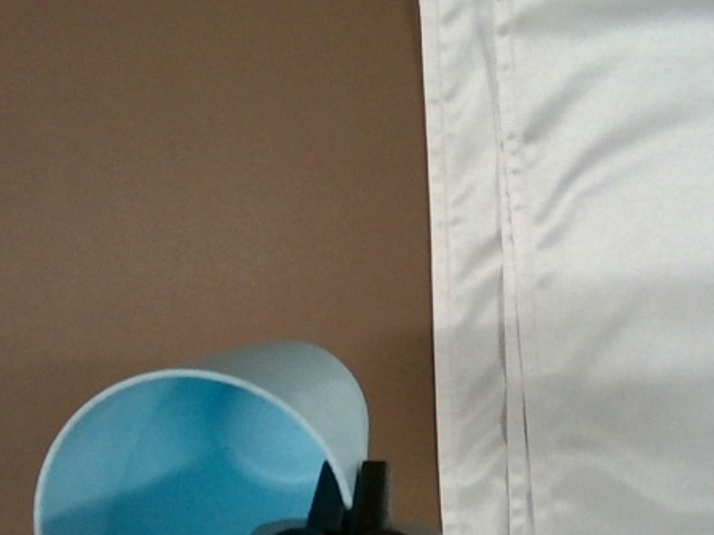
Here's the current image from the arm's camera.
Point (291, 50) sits 0.390 m from the camera.
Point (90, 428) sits 0.153 m from the camera.
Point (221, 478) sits 0.206 m from the camera.
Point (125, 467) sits 0.170 m from the camera.
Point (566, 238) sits 0.378 m from the camera.
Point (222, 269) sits 0.392 m from the camera.
